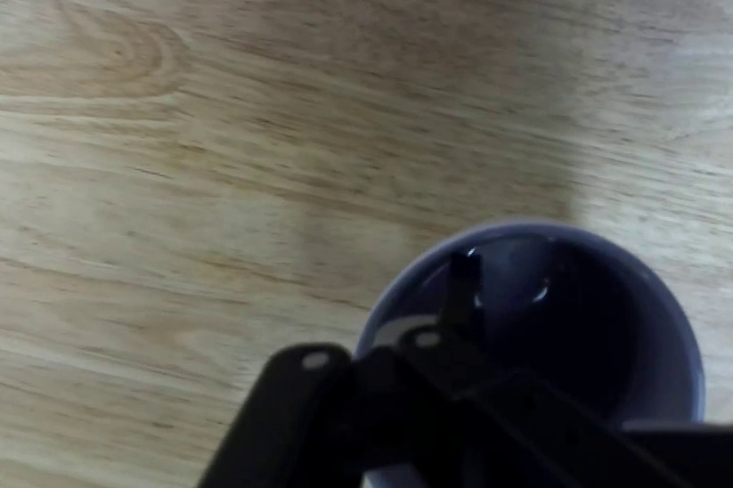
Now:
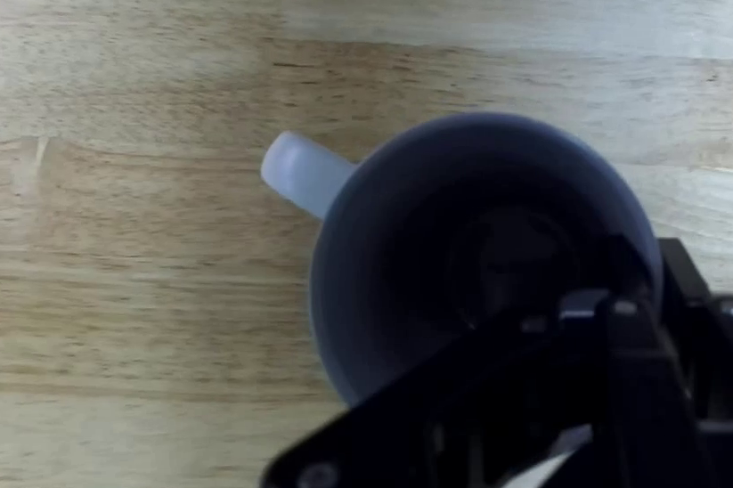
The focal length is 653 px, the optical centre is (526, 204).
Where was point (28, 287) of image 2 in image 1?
[327, 100]
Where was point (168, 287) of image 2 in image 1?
[468, 126]
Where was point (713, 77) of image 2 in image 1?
out of view
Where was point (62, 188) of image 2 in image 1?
[367, 0]
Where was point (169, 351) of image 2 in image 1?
[464, 190]
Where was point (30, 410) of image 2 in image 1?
[324, 223]
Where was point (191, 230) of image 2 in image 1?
[497, 72]
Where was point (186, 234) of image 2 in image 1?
[492, 75]
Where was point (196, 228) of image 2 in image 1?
[502, 71]
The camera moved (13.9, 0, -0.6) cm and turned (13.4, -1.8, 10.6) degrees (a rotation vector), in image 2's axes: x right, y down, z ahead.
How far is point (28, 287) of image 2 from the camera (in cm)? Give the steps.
Match in image 1: (327, 100)
Lens distortion: small
Corrected for the turn = (327, 100) rotated by (-13.4, 1.8, -10.6) degrees = (348, 289)
Shift in x = 348 - 28 = 320 px
Pixels from centre = 348 - 526 = -178 px
Depth = (focal length * move right - pixels from centre * move ahead) / shift = (653 * 13.9 - (-178) * (-0.6)) / 320 = (9076.7 - 106.8) / 320 = 8969.9 / 320 = 28.0 cm
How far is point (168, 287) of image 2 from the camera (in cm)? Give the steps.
Match in image 1: (468, 126)
Lens distortion: small
Corrected for the turn = (468, 126) rotated by (-13.4, 1.8, -10.6) degrees = (489, 289)
Shift in x = 489 - 168 = 321 px
Pixels from centre = 489 - 526 = -37 px
Depth = (focal length * move right - pixels from centre * move ahead) / shift = (653 * 13.9 - (-37) * (-0.6)) / 321 = (9076.7 - 22.2) / 321 = 9054.5 / 321 = 28.2 cm
